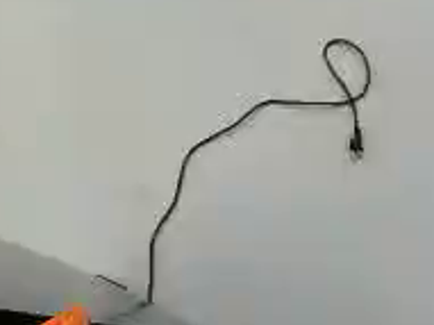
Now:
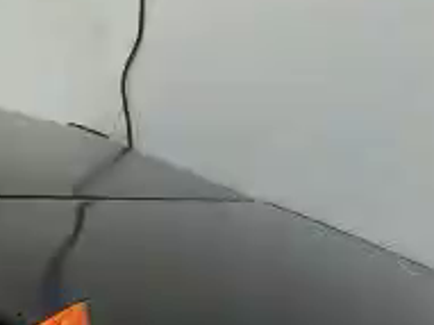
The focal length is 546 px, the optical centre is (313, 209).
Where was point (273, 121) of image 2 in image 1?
[290, 289]
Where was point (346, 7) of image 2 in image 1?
[365, 194]
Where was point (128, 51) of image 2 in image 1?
[162, 212]
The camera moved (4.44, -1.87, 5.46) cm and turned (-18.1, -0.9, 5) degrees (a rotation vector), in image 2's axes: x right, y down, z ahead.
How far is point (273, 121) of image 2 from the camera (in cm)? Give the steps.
Match in image 1: (290, 289)
Lens distortion: small
With the camera's turn undone = (290, 289) rotated by (18.1, 0.9, -5) degrees = (298, 117)
Parallax in x = 298 - 273 = 25 px
Pixels from centre = 298 - 313 = -15 px
Depth = (focal length * move right - pixels from centre * move ahead) / parallax = (546 * 4.44 - (-15) * 5.46) / 25 = (2424.24 - (-81.9)) / 25 = 2506.14 / 25 = 100.2 cm
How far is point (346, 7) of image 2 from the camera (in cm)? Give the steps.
Match in image 1: (365, 194)
Lens distortion: small
With the camera's turn undone = (365, 194) rotated by (18.1, 0.9, -5) degrees = (368, 8)
Parallax in x = 368 - 346 = 22 px
Pixels from centre = 368 - 313 = 55 px
Depth = (focal length * move right - pixels from centre * move ahead) / parallax = (546 * 4.44 - 55 * 5.46) / 22 = (2424.24 - 300.3) / 22 = 2123.94 / 22 = 96.5 cm
